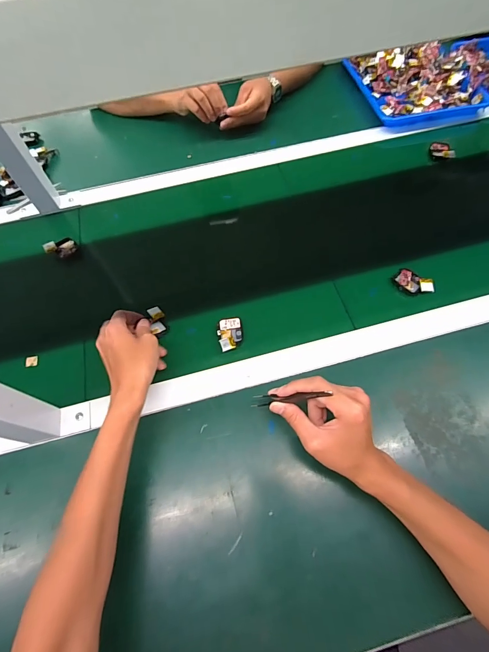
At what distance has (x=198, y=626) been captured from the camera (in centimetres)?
33.9

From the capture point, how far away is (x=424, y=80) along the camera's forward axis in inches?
29.42

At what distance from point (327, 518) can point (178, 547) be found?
175mm

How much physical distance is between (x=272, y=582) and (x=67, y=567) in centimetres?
21.0

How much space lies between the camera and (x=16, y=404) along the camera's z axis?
36.4 centimetres

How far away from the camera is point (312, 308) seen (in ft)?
1.696

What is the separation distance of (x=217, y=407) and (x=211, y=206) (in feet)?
1.324

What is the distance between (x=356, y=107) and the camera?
2.345 ft

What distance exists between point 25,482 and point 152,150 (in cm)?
67.5

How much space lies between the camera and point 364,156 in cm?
68.5

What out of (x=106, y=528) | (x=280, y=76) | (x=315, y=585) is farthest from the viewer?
(x=280, y=76)

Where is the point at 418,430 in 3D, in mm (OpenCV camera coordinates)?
(227, 136, 423)

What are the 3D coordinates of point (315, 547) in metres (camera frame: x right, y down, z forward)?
(0.080, 0.251, 0.368)

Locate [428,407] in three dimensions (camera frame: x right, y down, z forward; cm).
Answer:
(24.8, 11.0, 43.8)

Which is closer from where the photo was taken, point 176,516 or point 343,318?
point 176,516

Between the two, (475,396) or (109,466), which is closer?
(109,466)

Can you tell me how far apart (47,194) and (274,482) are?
2.062 ft

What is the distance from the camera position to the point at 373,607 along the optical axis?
0.346 metres

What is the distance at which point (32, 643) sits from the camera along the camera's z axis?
255 millimetres

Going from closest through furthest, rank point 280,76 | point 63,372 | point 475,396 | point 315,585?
point 315,585, point 475,396, point 63,372, point 280,76

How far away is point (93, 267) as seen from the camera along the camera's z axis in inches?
24.69

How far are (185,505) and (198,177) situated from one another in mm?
572
